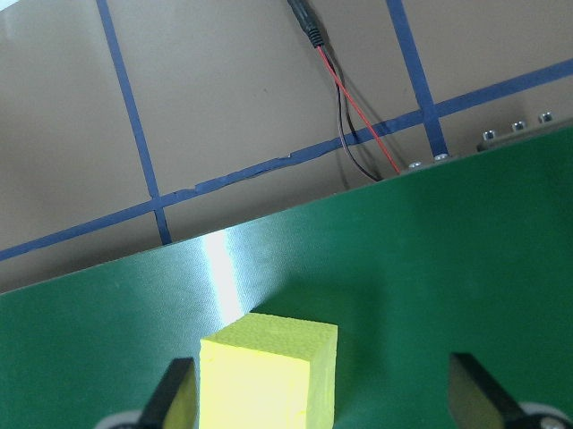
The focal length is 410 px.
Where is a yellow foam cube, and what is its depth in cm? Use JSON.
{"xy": [267, 365], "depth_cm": 19.2}
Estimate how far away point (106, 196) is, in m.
0.382
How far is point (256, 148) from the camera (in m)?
0.333
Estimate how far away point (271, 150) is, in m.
0.329
